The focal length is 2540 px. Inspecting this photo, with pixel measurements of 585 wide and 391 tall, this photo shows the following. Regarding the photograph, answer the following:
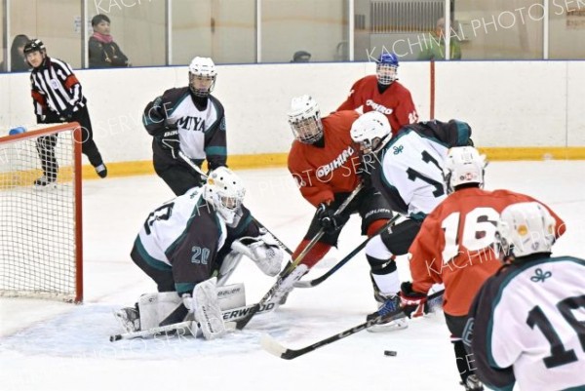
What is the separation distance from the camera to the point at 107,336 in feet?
32.1

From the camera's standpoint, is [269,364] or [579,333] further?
[269,364]

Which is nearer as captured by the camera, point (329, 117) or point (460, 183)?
point (460, 183)

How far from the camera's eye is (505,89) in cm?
1980

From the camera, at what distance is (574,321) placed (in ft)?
17.5

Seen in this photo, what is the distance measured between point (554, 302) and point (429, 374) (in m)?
3.40

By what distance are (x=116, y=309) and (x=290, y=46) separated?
978 cm

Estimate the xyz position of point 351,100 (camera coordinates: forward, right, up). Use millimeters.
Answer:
(15086, 350, 561)

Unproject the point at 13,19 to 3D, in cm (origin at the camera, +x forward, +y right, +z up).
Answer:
(1762, -194, 122)

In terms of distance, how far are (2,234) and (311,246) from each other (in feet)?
8.45

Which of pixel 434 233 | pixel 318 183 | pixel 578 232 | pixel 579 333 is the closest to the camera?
pixel 579 333

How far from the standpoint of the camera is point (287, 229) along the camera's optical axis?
14562 mm

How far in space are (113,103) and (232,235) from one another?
8.21 metres

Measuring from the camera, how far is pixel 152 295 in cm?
973

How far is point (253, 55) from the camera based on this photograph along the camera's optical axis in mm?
19984

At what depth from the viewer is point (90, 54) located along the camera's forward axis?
60.1 feet

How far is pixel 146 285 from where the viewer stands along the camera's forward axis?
11750 millimetres

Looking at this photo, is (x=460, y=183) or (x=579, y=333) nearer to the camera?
(x=579, y=333)

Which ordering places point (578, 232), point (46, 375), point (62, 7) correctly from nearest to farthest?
point (46, 375) → point (578, 232) → point (62, 7)

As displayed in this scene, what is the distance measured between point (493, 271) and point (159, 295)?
279 centimetres

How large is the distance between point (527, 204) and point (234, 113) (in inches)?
539

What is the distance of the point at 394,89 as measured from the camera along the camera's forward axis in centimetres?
1485

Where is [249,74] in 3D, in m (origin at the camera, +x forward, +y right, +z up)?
(19.34, -0.33, 0.92)
